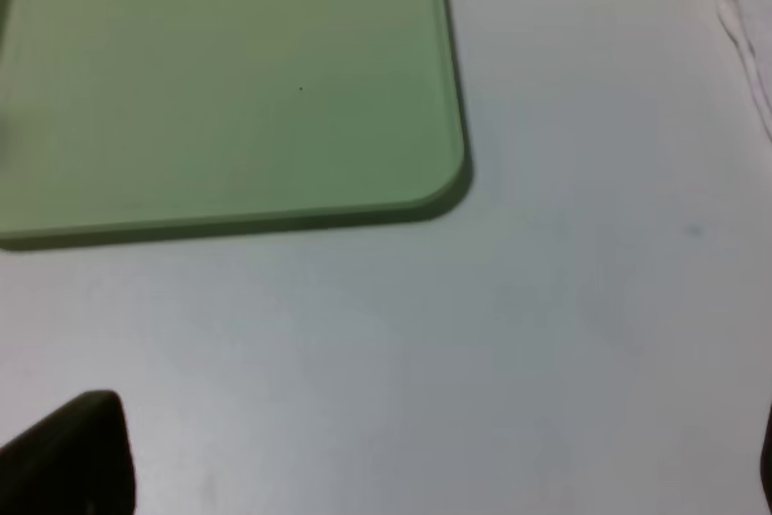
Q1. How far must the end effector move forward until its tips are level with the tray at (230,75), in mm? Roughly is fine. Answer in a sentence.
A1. Along the tool axis, the tray at (230,75) sits beyond the tool tip by 333 millimetres.

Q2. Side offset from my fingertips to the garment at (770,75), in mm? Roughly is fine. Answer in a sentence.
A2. In the left-right direction, the garment at (770,75) is displaced from the claw by 188 millimetres to the right.

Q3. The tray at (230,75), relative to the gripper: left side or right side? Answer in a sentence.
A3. From the hand's current position, the tray at (230,75) is to the left.

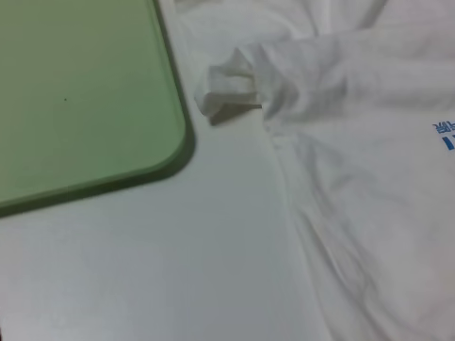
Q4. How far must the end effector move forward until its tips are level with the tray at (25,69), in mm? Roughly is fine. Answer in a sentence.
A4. Along the tool axis, the tray at (25,69) sits beyond the tool tip by 350 millimetres.

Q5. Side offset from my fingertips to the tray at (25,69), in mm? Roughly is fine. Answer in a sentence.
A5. In the left-right direction, the tray at (25,69) is displaced from the claw by 146 millimetres to the left.

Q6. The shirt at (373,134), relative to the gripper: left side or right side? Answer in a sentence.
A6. From the hand's current position, the shirt at (373,134) is to the right.

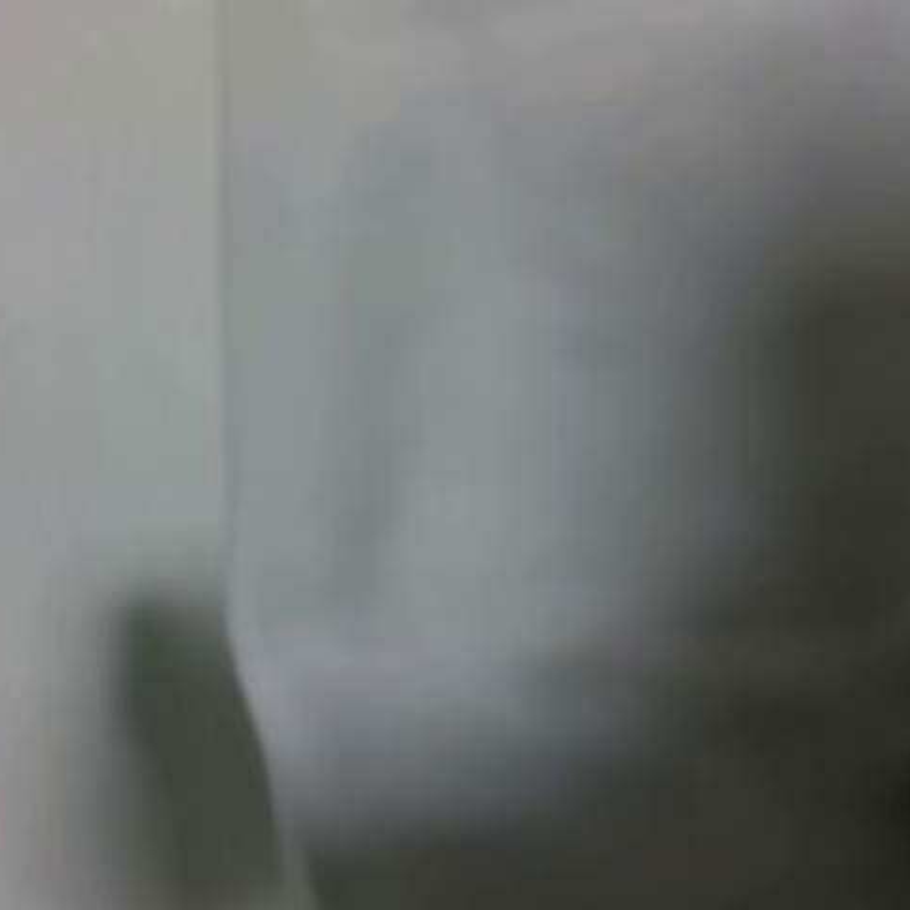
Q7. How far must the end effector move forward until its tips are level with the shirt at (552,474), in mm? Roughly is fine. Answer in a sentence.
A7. Along the tool axis, the shirt at (552,474) sits beyond the tool tip by 26 millimetres.

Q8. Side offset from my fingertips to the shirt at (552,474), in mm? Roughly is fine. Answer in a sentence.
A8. In the left-right direction, the shirt at (552,474) is displaced from the claw by 14 millimetres to the right.

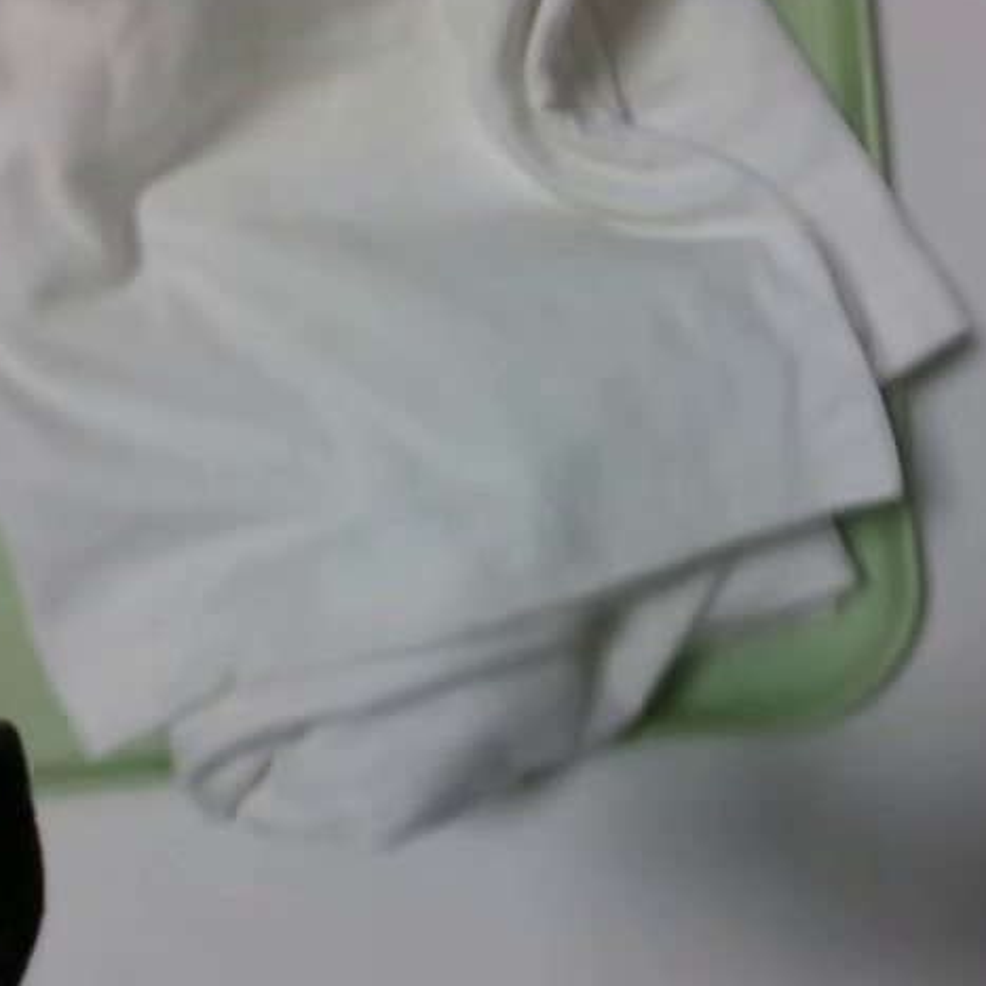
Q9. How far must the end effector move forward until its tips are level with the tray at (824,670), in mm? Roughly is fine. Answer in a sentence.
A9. Along the tool axis, the tray at (824,670) sits beyond the tool tip by 152 millimetres.

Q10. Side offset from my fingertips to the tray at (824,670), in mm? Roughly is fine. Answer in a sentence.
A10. In the left-right direction, the tray at (824,670) is displaced from the claw by 67 millimetres to the right.

